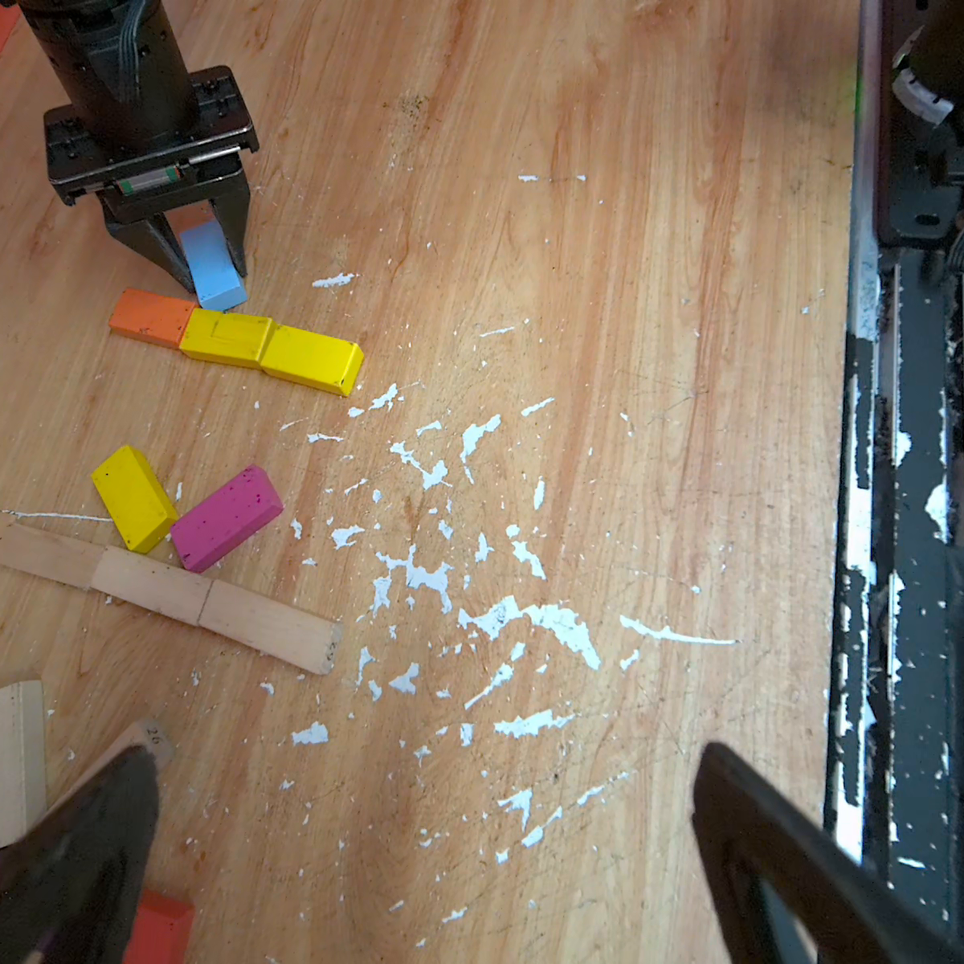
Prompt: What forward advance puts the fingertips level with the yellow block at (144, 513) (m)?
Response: About 0.21 m.

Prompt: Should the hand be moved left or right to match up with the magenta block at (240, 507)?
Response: Left.

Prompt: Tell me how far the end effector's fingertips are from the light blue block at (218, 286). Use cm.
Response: About 33 cm.

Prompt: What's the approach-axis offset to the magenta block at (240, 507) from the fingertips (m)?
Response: About 0.20 m.

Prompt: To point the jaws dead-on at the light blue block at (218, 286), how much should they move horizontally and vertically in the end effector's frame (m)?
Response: Left 0.13 m / up 0.03 m.

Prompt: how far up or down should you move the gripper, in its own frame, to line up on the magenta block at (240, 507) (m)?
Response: Down 0.07 m.

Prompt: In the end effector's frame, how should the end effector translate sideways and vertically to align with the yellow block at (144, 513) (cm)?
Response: Left 17 cm / down 8 cm.

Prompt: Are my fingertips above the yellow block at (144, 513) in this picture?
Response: No.

